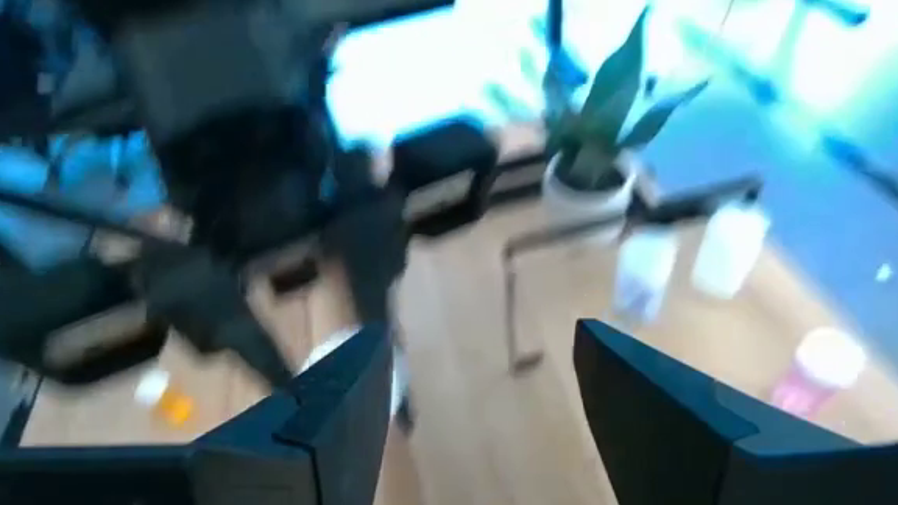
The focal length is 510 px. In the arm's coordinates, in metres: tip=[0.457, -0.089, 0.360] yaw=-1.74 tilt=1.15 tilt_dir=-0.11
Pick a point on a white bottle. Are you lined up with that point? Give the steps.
White bottle: at (739, 222)
Going straight down, the gripper lands: below the picture
Error right in the picture ≈ 0.162 m
Error up in the picture ≈ 0.180 m
Picture right, in the arm's axes = (cos(yaw), sin(yaw)) = (cos(-1.74), sin(-1.74)) = (-0.168, -0.986)
Picture up, in the arm's axes = (-sin(yaw), cos(yaw)) = (0.986, -0.168)
Move = error right × picture right + error up × picture up = 0.162 × (-0.168, -0.986) + 0.180 × (0.986, -0.168) = (0.150, -0.190) m
New position = tip + move = (0.457, -0.089) + (0.150, -0.190) = (0.607, -0.279) m
Length of the move = √(0.150² + (-0.190)²) = 0.242 m
Lined up (within 0.02 m)? 0.242 ≥ 0.02, so no
